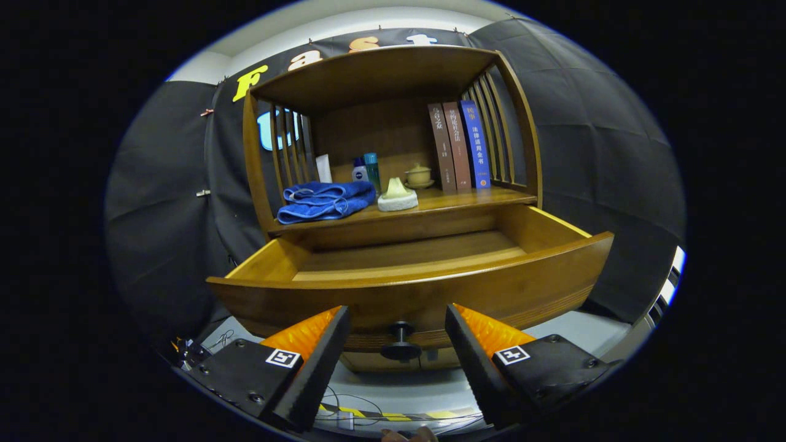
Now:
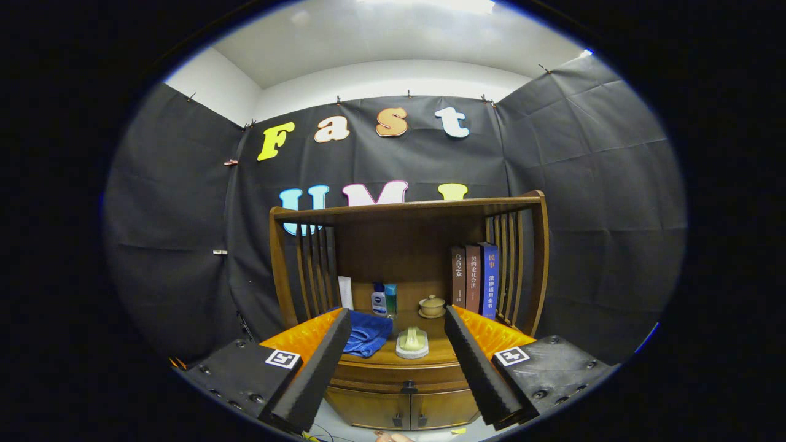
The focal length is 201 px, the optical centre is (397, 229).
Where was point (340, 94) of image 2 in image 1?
[311, 37]
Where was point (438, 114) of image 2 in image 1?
[410, 38]
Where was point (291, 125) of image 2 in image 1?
[264, 67]
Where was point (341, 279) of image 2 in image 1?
[319, 159]
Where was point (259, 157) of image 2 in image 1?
[234, 98]
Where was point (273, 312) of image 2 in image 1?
[260, 241]
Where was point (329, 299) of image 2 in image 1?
[306, 181]
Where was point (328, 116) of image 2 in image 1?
[300, 53]
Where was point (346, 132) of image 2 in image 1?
[318, 59]
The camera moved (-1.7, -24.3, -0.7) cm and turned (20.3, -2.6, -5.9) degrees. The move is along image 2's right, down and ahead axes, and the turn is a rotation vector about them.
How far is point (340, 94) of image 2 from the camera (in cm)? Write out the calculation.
Match in image 1: (311, 37)
Lens distortion: too large to triangulate
Estimated depth: about 130.4 cm
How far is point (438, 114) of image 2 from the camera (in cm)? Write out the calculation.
Match in image 1: (410, 38)
Lens distortion: too large to triangulate
Estimated depth: about 119.4 cm
